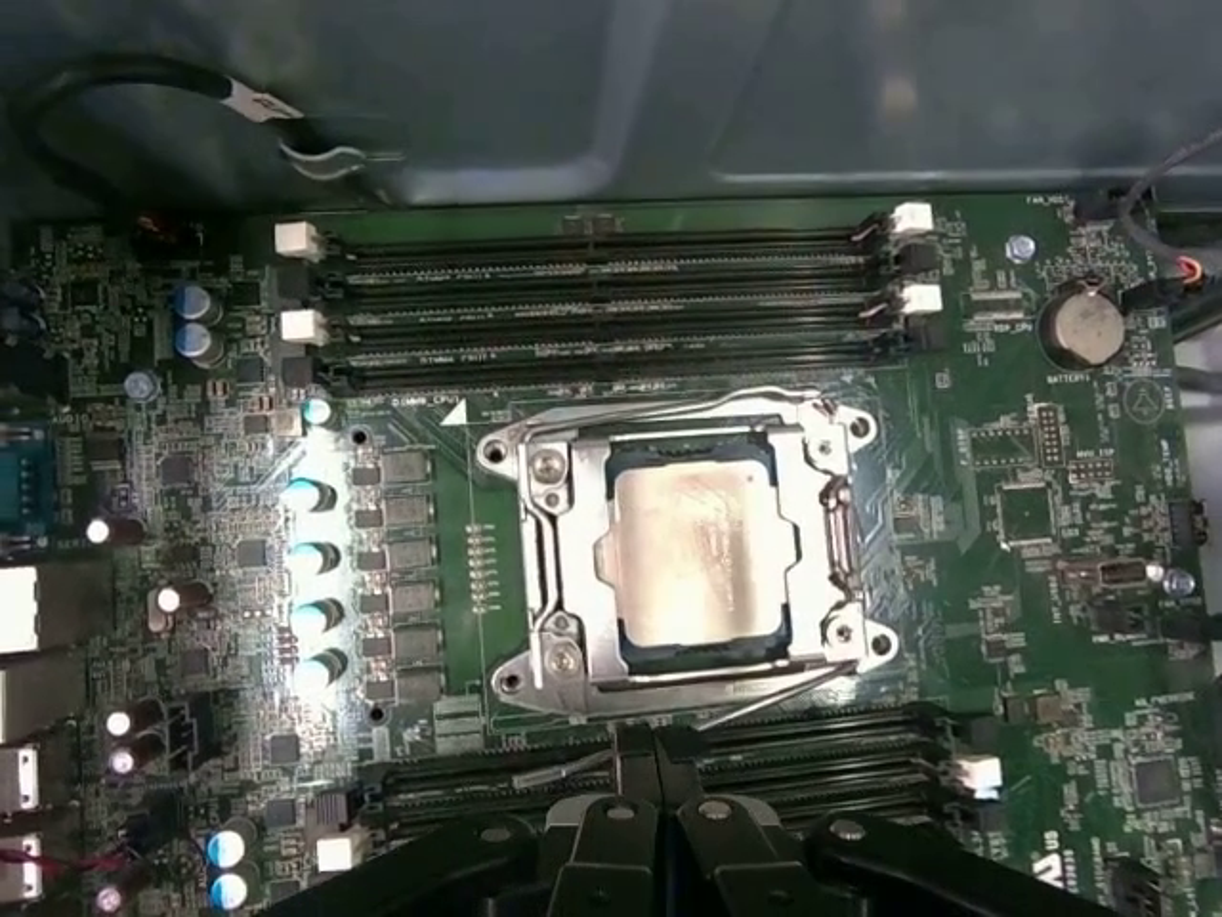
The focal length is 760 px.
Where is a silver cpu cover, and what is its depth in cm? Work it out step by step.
Position in the image: (690, 526)
Opposite edges: (523, 566), (856, 537)
Apparent size = sqrt((856 - 523)^2 + (566 - 537)^2) = 334 px
True size: about 8.3 cm
Distance from the camera = focal length * true size / apparent size = 760 * 8.3 / 334 = 18.9 cm
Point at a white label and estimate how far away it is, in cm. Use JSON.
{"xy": [256, 106], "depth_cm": 14.3}
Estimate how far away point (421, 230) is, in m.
0.187
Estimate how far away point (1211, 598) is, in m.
0.215
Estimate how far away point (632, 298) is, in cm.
19.2
